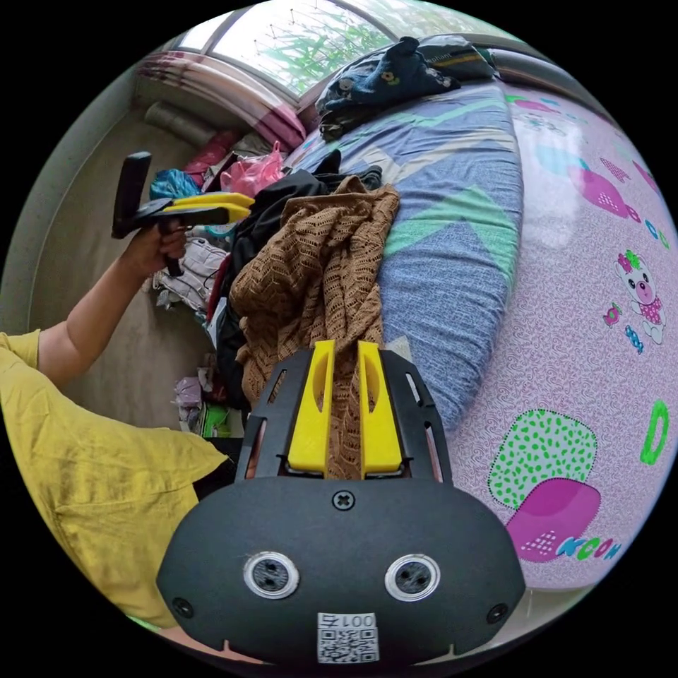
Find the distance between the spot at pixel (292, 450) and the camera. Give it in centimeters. 6.2
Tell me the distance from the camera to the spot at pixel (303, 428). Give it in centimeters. 7.0
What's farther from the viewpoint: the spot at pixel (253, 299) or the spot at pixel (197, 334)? spot at pixel (197, 334)
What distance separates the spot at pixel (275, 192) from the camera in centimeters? 34.5
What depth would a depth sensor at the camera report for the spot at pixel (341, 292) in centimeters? 24.6
